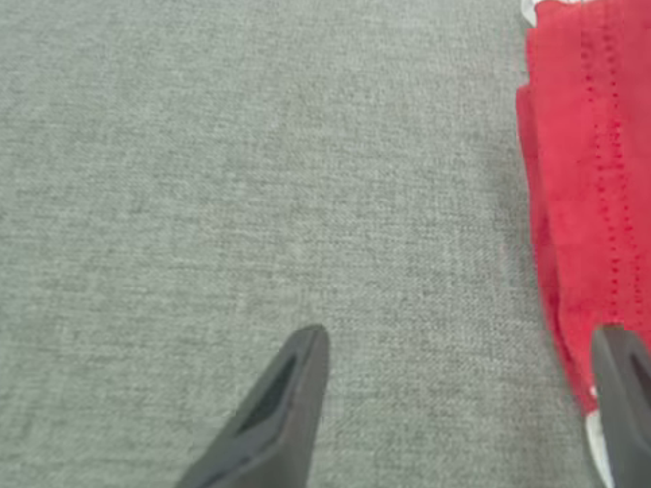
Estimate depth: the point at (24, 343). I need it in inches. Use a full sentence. The camera is separated from the point at (24, 343) by 5.4 in.
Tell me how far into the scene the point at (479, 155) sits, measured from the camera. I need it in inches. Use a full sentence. The camera sees the point at (479, 155) at a depth of 7.0 in.
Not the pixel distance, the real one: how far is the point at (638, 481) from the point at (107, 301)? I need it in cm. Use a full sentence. In the real scene, the point at (638, 481) and the point at (107, 301) are separated by 11.1 cm, point to point.
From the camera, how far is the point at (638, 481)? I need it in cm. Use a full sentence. From the lens, the point at (638, 481) is about 7.3 cm away.
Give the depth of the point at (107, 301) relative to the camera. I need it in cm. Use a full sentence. From the lens, the point at (107, 301) is about 14.4 cm away.
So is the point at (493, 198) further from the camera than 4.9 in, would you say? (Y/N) Y.
